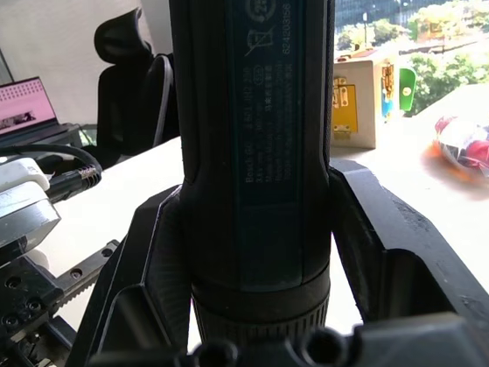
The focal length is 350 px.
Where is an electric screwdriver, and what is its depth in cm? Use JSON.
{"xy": [254, 48], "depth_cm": 6.3}
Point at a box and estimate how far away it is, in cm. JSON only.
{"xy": [366, 74], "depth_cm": 45.8}
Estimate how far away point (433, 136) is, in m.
0.44
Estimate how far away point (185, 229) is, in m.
0.08
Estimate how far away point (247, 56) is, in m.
0.06
